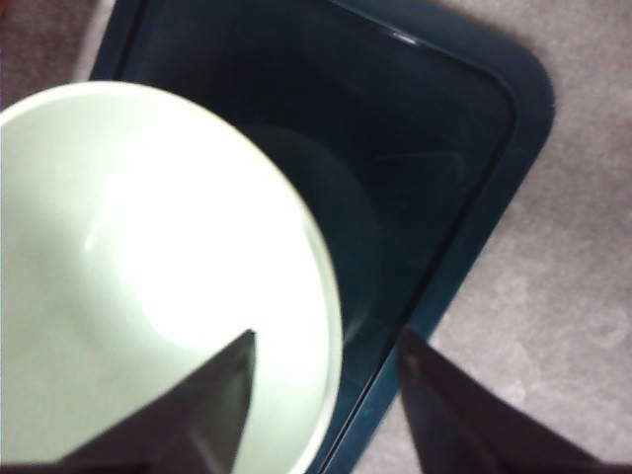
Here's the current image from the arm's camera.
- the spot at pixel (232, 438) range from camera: 0.102 metres
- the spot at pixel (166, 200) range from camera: 0.156 metres
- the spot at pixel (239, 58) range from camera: 0.163 metres
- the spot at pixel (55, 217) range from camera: 0.152 metres
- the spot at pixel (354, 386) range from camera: 0.171 metres
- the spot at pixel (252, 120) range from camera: 0.165 metres
